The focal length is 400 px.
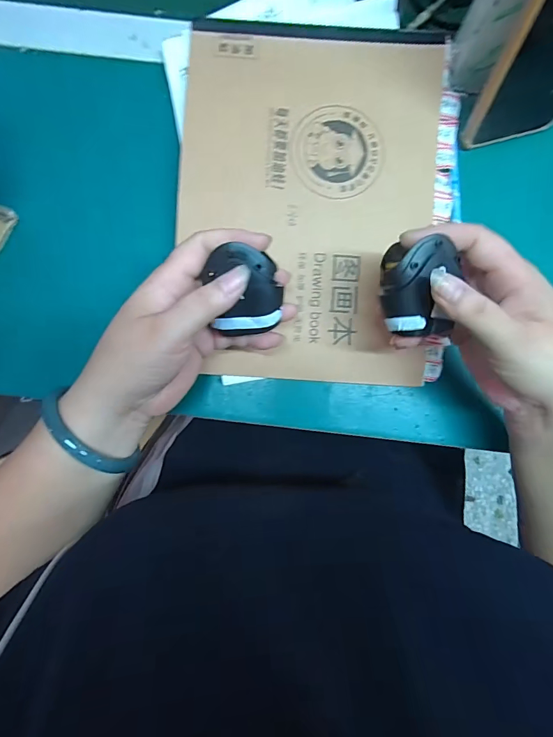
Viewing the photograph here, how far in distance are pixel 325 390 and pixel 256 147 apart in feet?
0.678

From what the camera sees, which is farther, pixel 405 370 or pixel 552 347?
pixel 405 370

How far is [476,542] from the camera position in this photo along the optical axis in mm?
210

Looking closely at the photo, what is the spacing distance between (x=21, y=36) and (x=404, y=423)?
0.480 meters

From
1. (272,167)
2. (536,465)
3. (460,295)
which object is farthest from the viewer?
(272,167)

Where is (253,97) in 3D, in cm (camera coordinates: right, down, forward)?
(-1.9, -22.0, 32.1)

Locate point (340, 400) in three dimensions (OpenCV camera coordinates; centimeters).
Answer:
(5.4, 2.7, 34.0)

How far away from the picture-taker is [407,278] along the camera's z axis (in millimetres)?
236

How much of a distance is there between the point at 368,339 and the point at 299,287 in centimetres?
7.2

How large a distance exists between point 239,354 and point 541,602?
24.2 cm

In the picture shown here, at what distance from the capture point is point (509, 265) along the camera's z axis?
234mm

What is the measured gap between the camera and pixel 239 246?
242mm

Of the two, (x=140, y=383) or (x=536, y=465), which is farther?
(x=536, y=465)

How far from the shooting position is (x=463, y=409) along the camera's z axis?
0.326 m

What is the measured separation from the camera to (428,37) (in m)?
0.323

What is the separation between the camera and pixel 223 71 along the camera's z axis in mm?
320

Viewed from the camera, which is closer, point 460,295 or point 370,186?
point 460,295

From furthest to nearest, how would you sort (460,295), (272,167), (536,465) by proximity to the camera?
(272,167) → (536,465) → (460,295)

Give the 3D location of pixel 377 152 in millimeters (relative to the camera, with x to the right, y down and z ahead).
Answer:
(82, -175, 322)

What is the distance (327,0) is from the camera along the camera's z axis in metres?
0.330

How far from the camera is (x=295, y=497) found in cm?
29.4

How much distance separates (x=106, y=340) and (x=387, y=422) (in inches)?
9.04

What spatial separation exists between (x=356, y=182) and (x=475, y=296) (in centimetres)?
15.8
